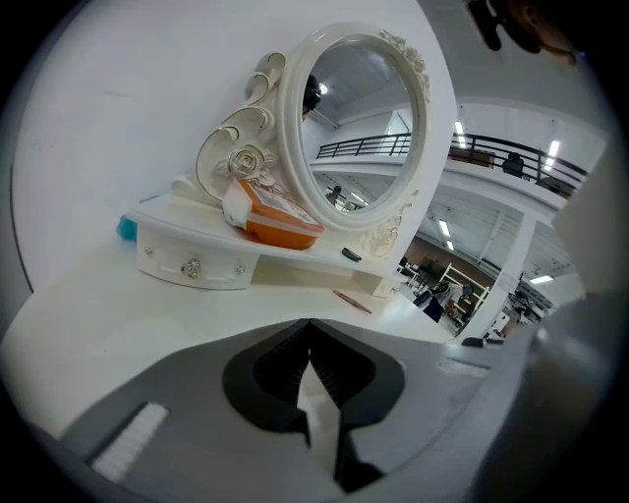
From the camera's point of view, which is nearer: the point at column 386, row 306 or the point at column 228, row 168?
The closer one is the point at column 228, row 168.
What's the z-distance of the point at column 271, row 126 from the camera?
21.7 centimetres.
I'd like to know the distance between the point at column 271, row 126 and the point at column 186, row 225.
It comes to 22.4 centimetres.
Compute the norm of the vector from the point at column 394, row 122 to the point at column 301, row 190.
Around 481.6 centimetres.
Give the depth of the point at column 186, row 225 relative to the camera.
Its depth is about 13.9 centimetres.
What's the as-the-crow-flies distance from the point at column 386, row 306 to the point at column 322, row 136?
They're about 621.2 centimetres apart.
